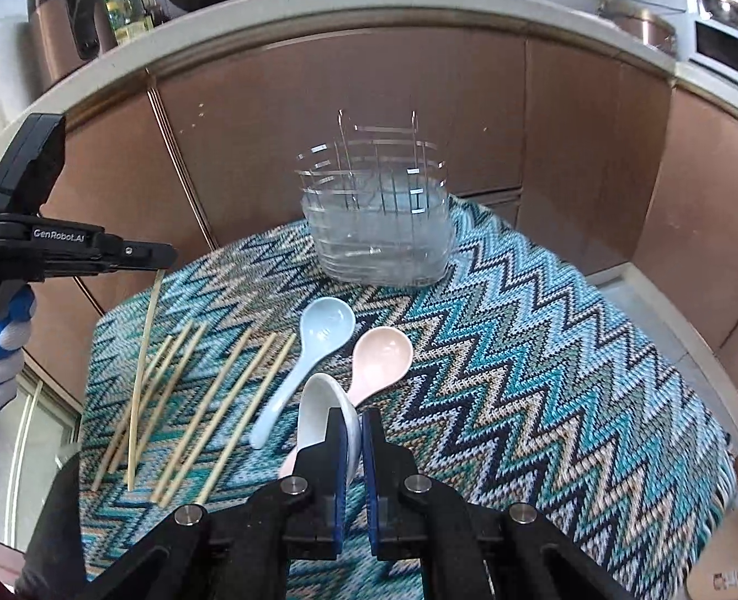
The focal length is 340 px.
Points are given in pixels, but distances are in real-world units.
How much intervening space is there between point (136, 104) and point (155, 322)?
0.295m

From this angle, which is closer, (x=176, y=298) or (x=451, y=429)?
(x=451, y=429)

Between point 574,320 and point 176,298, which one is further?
point 176,298

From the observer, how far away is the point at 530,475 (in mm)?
199

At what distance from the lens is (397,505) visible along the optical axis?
2.75 inches

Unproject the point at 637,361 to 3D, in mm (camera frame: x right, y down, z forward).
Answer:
(264, 52, 252)

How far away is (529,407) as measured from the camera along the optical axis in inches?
9.45

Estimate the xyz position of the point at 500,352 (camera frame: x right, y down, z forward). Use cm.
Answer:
(11.7, 4.5, 28.4)

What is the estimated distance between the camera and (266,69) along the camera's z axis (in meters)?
0.353

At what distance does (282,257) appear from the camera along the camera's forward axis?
424 millimetres

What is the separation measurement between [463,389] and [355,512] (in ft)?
0.423

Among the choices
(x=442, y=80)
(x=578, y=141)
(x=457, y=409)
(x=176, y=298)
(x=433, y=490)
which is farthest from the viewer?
(x=578, y=141)

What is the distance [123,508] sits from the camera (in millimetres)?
194

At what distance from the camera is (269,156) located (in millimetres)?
435

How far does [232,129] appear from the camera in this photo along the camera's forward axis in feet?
1.282

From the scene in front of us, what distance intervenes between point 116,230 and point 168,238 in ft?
0.292

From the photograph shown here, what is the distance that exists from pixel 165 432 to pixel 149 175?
34.8 centimetres

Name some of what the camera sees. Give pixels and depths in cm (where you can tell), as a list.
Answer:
- zigzag mat (523,379): 26.1 cm
- pink spoon (380,362): 27.2 cm
- white spoon (325,405)
- chopstick (138,378)
- clear divided holder (380,229)
- blue spoon (314,345): 30.0 cm
